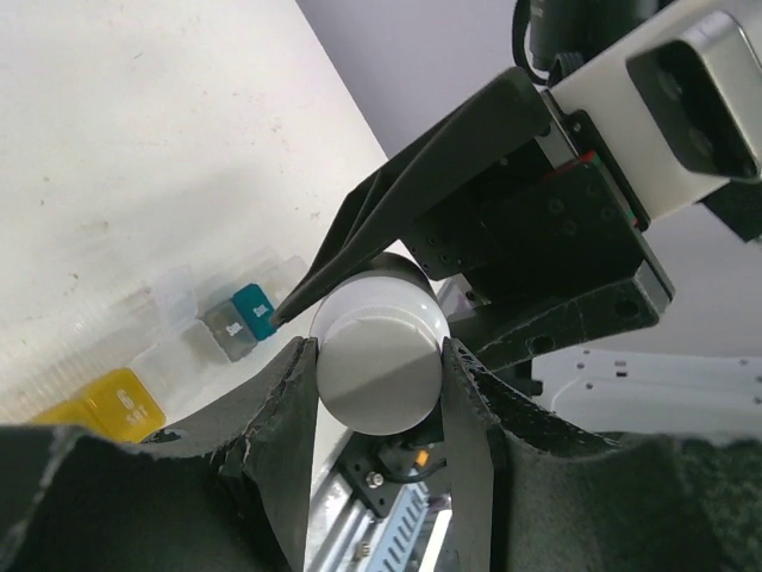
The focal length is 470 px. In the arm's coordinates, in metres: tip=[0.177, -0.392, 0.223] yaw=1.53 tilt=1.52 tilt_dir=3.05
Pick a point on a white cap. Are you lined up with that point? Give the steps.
White cap: pixel (379, 328)
Where the gripper would land if lowered straight down: (381, 347)
Error right in the image ≈ -0.013 m
Error up in the image ≈ -0.002 m
Image right, in the arm's axes = (cos(yaw), sin(yaw)) = (cos(1.53), sin(1.53)) = (0.041, 0.999)
Image up, in the arm's axes = (-sin(yaw), cos(yaw)) = (-0.999, 0.041)
Move = error right × image right + error up × image up = -0.013 × (0.041, 0.999) + (-0.002) × (-0.999, 0.041) = (0.001, -0.013) m
New position = tip + move = (0.177, -0.392) + (0.001, -0.013) = (0.178, -0.405) m
Distance to move = √(0.001² + (-0.013)²) = 0.013 m
Lined up (within 0.02 m)? 0.013 < 0.02, so yes
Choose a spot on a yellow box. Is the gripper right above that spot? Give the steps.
Yellow box: pixel (123, 405)
Where the gripper would land if lowered straight down: (381, 347)
Error right in the image ≈ -0.011 m
Error up in the image ≈ 0.021 m (as if seen from straight overhead; perspective puts the point's pixel below the landing spot)
Image right, in the arm's axes = (cos(yaw), sin(yaw)) = (cos(1.53), sin(1.53)) = (0.041, 0.999)
Image up, in the arm's axes = (-sin(yaw), cos(yaw)) = (-0.999, 0.041)
Move = error right × image right + error up × image up = -0.011 × (0.041, 0.999) + 0.021 × (-0.999, 0.041) = (-0.021, -0.010) m
New position = tip + move = (0.177, -0.392) + (-0.021, -0.010) = (0.156, -0.402) m
Distance to move = √((-0.021)² + (-0.010)²) = 0.023 m
Lined up (within 0.02 m)? 0.023 ≥ 0.02, so no
